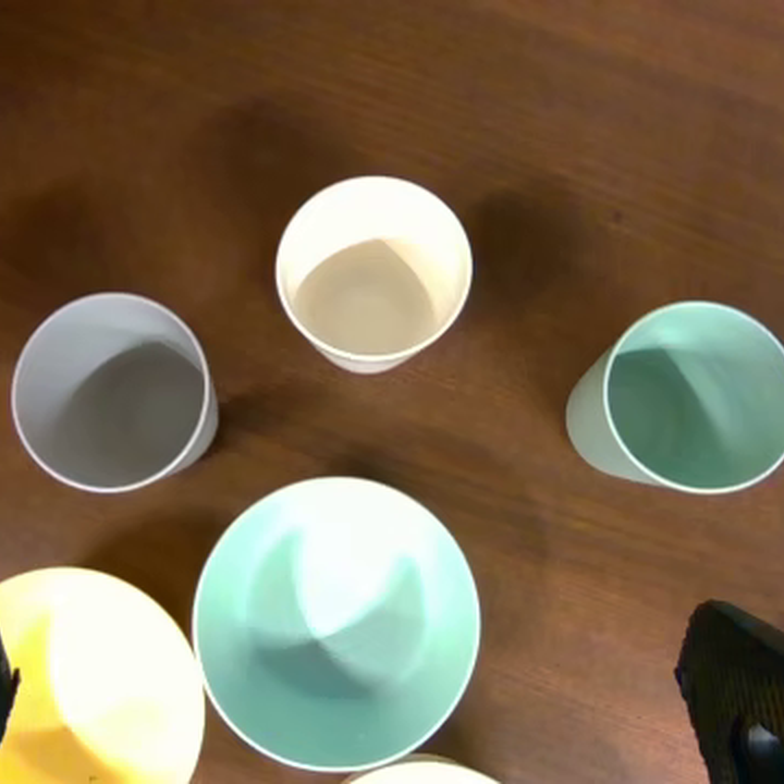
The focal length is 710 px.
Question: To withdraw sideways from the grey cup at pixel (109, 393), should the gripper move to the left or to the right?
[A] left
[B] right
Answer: B

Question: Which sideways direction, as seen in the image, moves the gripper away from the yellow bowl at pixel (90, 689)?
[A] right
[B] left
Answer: A

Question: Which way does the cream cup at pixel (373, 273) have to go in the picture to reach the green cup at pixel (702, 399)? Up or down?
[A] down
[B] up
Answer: A

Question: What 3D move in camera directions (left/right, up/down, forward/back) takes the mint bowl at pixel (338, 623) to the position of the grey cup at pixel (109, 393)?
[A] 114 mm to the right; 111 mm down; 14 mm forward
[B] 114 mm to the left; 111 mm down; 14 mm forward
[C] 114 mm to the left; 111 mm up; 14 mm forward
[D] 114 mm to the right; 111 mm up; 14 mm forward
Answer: C

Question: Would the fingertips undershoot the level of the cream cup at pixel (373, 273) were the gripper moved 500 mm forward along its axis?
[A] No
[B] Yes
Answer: A

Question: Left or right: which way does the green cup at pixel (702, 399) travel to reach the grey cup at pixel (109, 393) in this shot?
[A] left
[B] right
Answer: A

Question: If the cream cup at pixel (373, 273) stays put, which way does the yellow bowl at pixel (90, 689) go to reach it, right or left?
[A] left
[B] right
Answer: B

